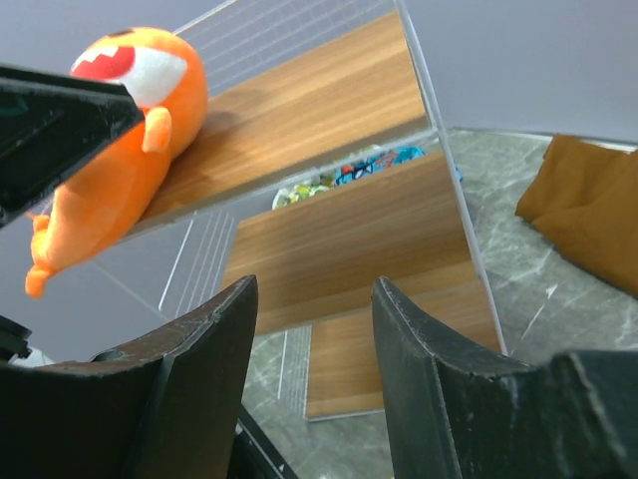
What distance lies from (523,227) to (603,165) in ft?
0.46

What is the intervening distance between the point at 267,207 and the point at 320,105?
1.866ft

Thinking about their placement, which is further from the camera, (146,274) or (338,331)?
(146,274)

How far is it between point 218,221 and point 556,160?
50.2 centimetres

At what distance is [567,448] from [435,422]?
0.03 m

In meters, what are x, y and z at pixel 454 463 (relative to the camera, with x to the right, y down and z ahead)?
(0.020, 0.036, 0.061)

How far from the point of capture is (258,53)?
40.2cm

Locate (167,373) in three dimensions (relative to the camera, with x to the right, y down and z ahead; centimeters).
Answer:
(-2.8, 2.4, 6.8)

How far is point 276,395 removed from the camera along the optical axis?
636 millimetres

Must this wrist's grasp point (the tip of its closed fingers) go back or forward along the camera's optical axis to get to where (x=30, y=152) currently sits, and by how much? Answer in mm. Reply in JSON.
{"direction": "forward", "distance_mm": 36}

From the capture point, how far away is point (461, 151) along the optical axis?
32.14 inches

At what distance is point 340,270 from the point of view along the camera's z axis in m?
0.40

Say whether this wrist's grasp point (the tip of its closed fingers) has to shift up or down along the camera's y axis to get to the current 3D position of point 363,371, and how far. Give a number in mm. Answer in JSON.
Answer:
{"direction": "down", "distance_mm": 180}

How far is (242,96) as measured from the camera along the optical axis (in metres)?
0.37

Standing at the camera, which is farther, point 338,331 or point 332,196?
point 338,331

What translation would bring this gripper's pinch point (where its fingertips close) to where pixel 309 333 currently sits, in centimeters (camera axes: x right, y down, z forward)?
(-2.5, 14.9, 53.3)

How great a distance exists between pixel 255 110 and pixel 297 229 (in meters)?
0.18

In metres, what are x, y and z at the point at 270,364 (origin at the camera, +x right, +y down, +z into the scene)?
(-0.098, 0.221, 0.682)

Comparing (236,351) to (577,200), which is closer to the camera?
(236,351)

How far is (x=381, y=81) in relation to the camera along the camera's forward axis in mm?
269

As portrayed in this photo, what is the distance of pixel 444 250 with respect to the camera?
1.158ft

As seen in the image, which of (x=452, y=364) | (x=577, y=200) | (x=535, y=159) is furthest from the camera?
(x=535, y=159)

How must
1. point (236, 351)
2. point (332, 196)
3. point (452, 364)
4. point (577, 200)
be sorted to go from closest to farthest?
point (452, 364) → point (236, 351) → point (332, 196) → point (577, 200)

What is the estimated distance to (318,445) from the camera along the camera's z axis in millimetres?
553

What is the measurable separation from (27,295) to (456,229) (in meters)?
0.67

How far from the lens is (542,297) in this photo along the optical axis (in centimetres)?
54.4

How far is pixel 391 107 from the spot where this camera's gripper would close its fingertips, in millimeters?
142
